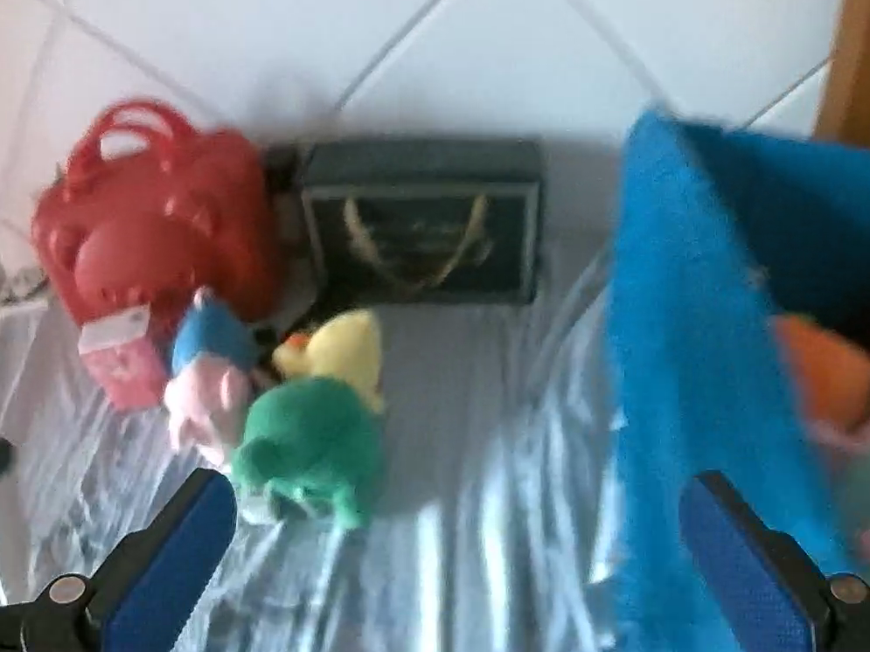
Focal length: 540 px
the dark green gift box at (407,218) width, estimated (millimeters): 260
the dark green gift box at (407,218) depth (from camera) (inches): 22.8
